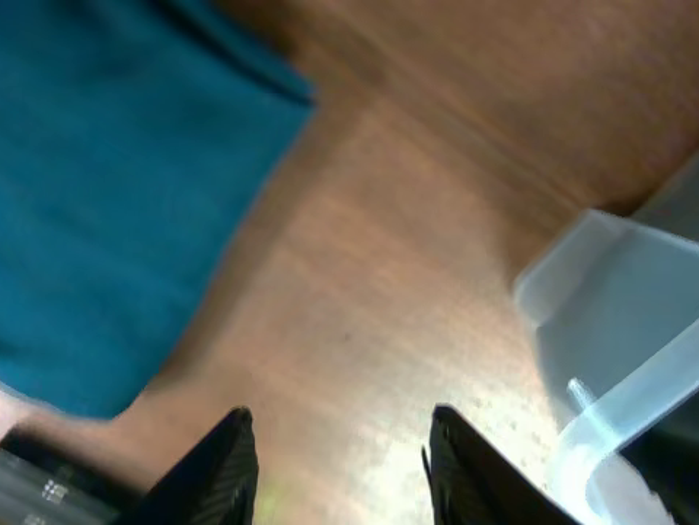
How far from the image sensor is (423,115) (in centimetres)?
23.9

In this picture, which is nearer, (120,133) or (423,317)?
(120,133)

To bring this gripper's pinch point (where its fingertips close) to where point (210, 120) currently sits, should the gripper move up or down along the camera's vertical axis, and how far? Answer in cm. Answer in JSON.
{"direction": "up", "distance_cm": 9.4}

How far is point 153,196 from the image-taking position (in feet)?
0.68

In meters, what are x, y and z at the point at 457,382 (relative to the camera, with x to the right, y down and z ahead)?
(0.068, 0.075, 0.294)

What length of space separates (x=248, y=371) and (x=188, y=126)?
16.1 centimetres

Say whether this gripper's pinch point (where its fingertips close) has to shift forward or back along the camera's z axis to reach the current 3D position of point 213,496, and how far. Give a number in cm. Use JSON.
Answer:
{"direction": "back", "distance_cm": 2.9}

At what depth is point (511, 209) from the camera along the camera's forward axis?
254 millimetres

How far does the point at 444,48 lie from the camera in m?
0.23

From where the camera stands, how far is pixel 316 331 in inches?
11.29

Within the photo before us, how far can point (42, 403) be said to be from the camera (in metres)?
0.26

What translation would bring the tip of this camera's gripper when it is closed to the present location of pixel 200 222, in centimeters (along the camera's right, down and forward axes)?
(-6.7, -5.2, 12.1)

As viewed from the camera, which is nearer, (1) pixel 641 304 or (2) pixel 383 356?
(1) pixel 641 304

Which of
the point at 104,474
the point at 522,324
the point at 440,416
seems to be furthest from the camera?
the point at 104,474

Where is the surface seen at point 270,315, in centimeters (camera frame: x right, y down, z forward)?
(-4.8, 3.2, 28.4)

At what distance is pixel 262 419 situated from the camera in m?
0.31

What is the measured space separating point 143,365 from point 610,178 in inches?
10.51

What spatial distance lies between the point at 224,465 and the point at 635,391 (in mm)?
125

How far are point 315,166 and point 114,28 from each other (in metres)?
0.11

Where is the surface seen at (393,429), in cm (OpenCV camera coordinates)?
(2.9, 10.9, 31.0)

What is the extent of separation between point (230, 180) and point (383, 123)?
0.276ft

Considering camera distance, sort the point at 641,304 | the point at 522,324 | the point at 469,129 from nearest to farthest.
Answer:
the point at 641,304
the point at 469,129
the point at 522,324

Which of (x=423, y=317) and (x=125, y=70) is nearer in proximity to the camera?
(x=125, y=70)

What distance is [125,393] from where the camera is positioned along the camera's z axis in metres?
0.26

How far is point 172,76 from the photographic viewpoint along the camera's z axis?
0.641ft

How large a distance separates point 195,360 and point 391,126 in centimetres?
18.6

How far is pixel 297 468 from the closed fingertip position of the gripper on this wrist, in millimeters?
257
